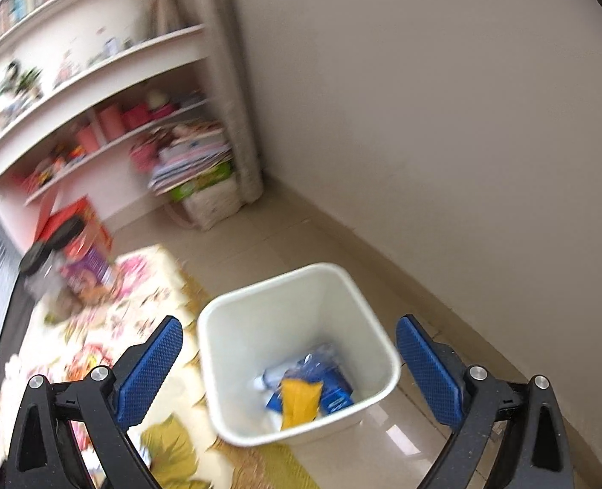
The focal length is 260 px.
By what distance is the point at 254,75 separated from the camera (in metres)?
0.76

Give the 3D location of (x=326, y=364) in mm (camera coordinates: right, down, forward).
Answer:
(52, 234, 472)

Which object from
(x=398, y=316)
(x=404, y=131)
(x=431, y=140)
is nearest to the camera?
(x=431, y=140)

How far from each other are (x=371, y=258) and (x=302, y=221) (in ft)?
1.06

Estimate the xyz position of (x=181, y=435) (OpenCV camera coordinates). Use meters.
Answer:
(-0.133, 0.217, 0.216)

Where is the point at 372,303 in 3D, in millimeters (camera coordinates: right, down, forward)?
(177, 145, 617)

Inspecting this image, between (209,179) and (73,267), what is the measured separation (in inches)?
24.97

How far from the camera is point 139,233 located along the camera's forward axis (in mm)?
1066

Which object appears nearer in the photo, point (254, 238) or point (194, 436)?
point (194, 436)

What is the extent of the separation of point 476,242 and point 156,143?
1.02 metres

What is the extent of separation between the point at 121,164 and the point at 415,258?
1.28 meters

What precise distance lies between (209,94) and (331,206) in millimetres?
658

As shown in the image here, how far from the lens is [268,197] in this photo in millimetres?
1063

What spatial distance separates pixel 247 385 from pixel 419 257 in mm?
429

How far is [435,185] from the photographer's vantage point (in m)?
0.40

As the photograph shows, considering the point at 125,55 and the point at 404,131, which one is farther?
the point at 125,55

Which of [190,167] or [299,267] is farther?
[190,167]

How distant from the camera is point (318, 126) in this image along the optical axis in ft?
2.05

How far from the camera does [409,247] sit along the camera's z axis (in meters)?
0.53

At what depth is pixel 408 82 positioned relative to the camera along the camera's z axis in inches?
13.37

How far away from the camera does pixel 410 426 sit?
381 mm

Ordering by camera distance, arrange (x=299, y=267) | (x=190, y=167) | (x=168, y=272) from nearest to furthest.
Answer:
(x=168, y=272)
(x=299, y=267)
(x=190, y=167)

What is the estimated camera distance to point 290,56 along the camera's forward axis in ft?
1.82
